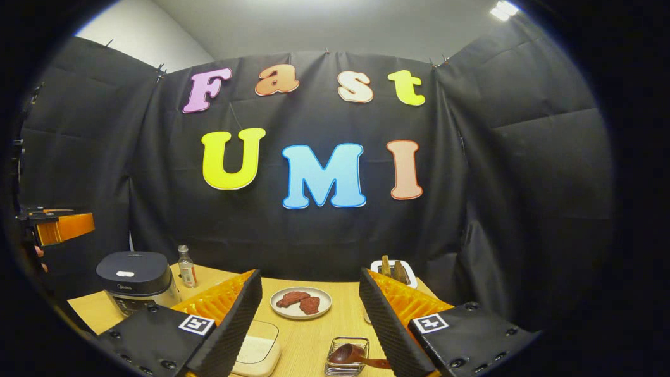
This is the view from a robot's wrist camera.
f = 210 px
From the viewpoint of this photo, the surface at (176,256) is 32.2 in away.
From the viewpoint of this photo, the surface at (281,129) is 36.8 in away.
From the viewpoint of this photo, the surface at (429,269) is 35.2 in away.
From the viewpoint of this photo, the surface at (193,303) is 2.8 in away.
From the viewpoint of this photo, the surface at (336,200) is 36.1 in away.
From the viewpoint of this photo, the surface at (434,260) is 35.3 in away.
